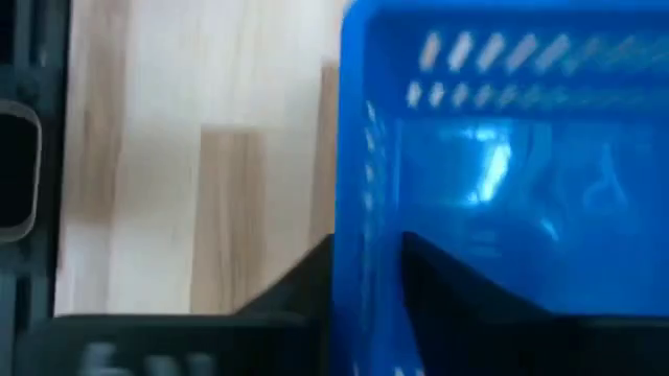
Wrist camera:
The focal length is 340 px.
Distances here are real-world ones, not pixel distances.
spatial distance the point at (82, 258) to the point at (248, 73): 0.096 m.
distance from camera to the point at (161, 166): 0.127 m.
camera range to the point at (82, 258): 0.129 m.
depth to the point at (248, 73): 0.126 m.
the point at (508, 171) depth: 0.115 m.
